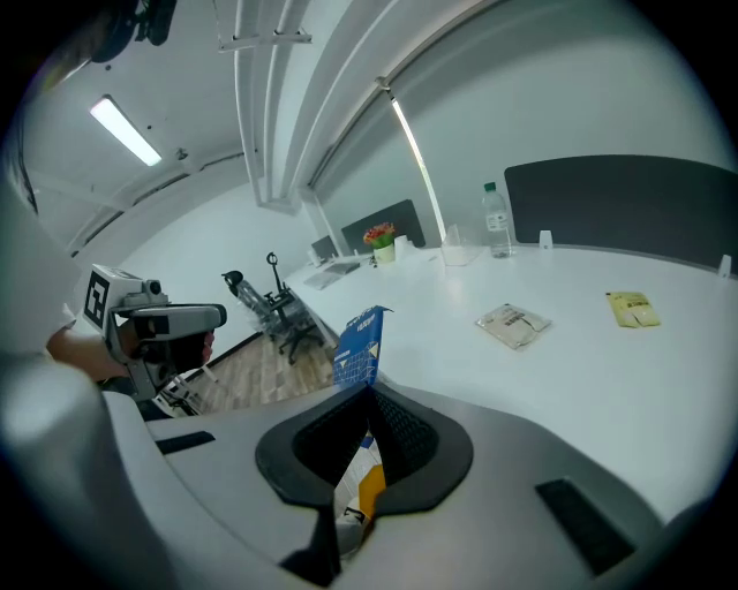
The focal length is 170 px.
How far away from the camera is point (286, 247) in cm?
285.3

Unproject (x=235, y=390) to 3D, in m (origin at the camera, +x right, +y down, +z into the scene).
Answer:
(-1.624, 1.097, 1.679)

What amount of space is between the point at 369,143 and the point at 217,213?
278.6 centimetres

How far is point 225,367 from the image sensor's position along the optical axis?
2.322 metres

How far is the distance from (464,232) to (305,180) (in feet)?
7.497

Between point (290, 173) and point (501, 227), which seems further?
point (290, 173)

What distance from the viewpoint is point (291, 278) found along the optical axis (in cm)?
196.9

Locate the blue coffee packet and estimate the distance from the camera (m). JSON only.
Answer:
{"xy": [360, 345], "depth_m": 0.146}

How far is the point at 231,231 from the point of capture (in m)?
2.346

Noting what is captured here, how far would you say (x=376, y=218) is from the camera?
3.085ft

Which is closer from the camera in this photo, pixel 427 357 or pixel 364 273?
pixel 427 357

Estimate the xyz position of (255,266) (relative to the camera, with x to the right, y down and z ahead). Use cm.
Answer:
(-194.4, -56.7, 264.9)

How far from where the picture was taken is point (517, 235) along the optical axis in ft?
1.433

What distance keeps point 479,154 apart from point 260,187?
287.2cm

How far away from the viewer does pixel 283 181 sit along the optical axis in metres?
2.042

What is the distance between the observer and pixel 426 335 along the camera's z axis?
1.035ft

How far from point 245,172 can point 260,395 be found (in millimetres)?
3433

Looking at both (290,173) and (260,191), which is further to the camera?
(260,191)
